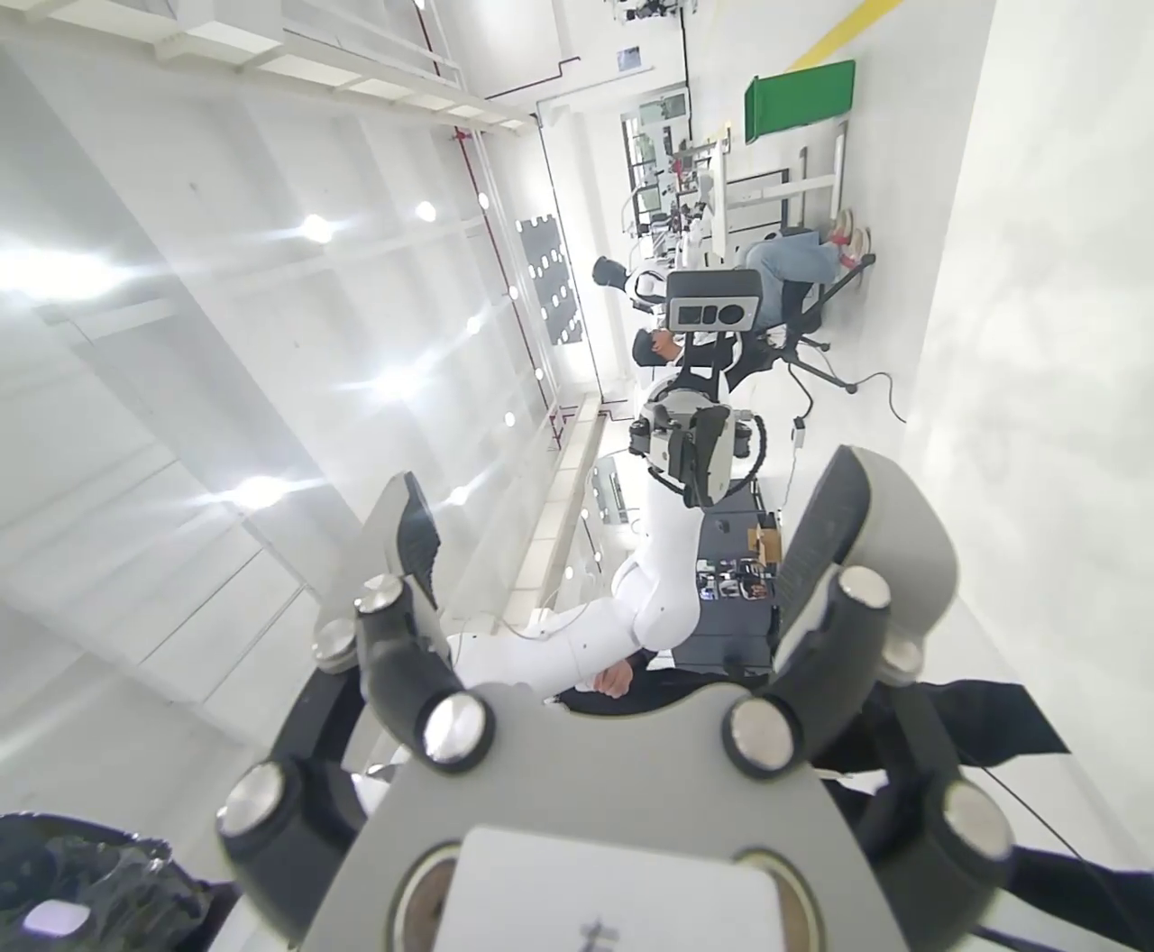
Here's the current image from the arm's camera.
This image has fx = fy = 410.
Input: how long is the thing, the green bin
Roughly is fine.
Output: approximately 50cm
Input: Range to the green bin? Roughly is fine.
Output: approximately 193cm
